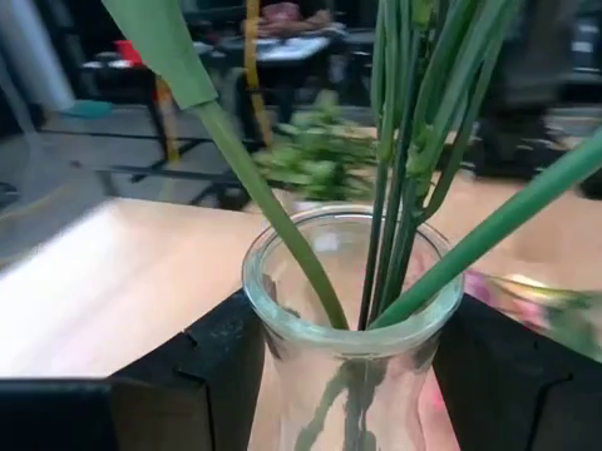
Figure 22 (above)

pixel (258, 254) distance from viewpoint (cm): 10
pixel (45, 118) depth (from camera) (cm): 403
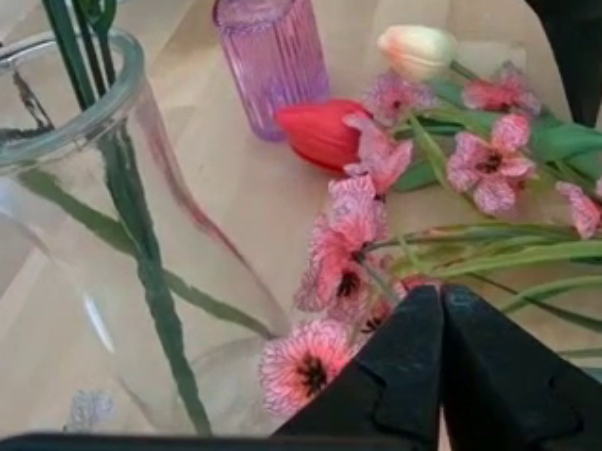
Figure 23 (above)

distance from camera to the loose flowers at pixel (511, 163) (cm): 25
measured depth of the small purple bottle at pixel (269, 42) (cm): 29
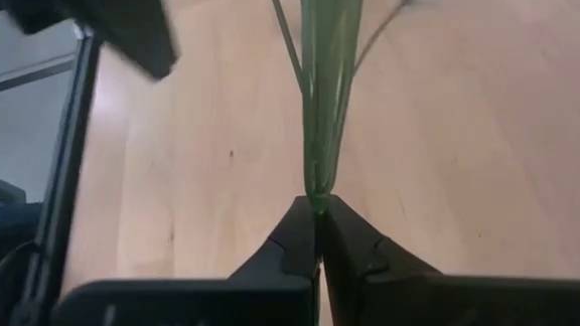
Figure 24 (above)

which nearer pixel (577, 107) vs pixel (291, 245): pixel (291, 245)
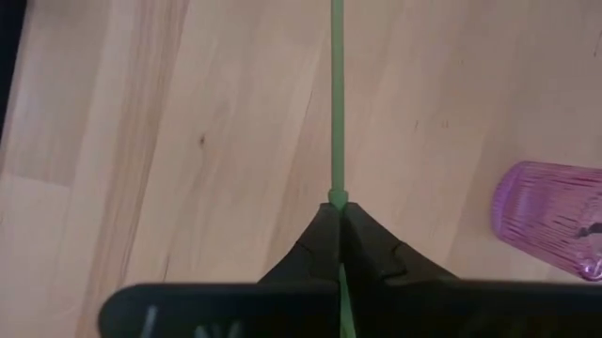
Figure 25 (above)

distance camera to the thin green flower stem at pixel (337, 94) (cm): 21
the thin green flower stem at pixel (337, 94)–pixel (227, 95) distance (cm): 8
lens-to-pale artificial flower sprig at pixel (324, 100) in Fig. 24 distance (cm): 9
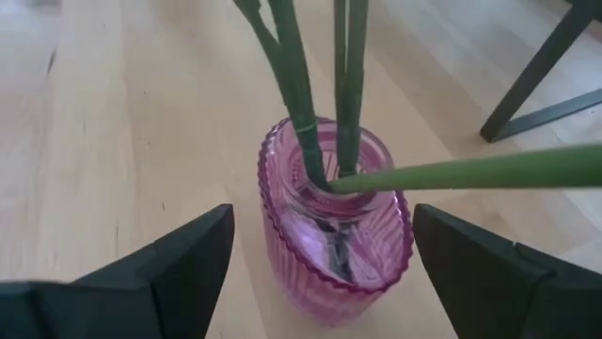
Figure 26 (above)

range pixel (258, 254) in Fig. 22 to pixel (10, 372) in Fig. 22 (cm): 22
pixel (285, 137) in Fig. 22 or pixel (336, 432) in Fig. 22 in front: pixel (336, 432) in Fig. 22
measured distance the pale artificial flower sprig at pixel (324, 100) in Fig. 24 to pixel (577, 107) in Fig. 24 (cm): 21
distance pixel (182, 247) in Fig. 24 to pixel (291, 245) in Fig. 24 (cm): 18
